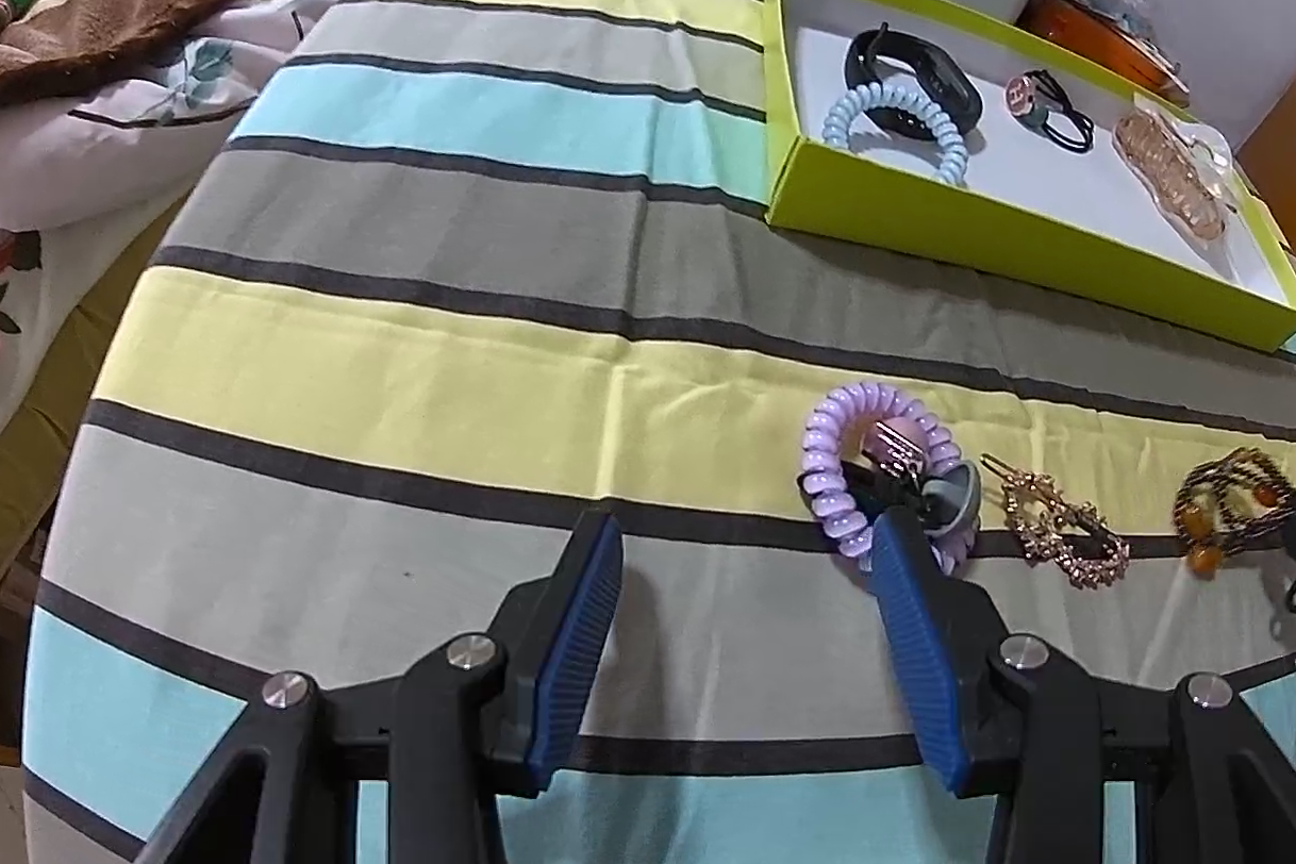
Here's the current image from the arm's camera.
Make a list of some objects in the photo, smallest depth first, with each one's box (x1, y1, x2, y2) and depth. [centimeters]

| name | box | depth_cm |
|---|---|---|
| purple spiral hair tie | [800, 382, 977, 574] | 15.8 |
| gold hair clip | [980, 454, 1130, 588] | 16.7 |
| light blue spiral hair tie | [821, 81, 968, 186] | 22.1 |
| black hair tie | [1018, 68, 1095, 154] | 29.8 |

